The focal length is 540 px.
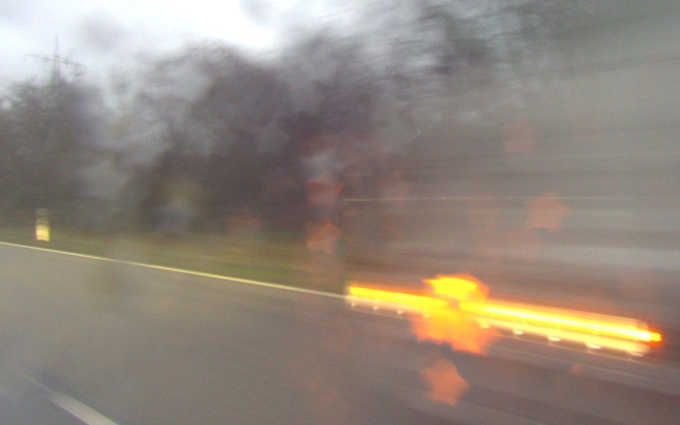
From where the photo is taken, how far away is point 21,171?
27828mm

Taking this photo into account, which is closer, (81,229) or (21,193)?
(81,229)

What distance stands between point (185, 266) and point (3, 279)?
10.6 ft

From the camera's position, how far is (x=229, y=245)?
14.5 meters

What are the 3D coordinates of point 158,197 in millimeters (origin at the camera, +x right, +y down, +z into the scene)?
(-6860, -556, 20677)

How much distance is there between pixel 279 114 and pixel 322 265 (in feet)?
20.4

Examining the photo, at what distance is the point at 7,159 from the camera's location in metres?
32.2

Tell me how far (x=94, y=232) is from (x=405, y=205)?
1267 cm

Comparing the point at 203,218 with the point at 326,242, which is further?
the point at 203,218

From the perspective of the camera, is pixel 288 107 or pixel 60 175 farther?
pixel 60 175

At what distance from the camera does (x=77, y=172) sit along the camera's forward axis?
25.5m

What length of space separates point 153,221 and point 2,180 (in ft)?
68.0

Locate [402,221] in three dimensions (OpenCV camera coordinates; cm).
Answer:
(144, 22, 1251)

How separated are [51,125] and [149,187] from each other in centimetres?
1140

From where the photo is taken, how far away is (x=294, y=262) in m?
12.3

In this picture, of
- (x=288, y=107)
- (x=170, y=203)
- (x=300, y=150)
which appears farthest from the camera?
(x=170, y=203)

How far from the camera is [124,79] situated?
2314 centimetres

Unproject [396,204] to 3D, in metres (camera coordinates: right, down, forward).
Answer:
(1.41, -0.20, 13.48)

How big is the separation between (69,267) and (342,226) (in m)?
6.06

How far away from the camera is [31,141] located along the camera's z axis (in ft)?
96.5

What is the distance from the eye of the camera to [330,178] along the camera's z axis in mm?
16440

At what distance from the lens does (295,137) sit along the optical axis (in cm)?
1725

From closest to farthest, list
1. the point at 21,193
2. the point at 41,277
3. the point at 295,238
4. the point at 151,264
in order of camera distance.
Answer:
the point at 41,277 → the point at 151,264 → the point at 295,238 → the point at 21,193
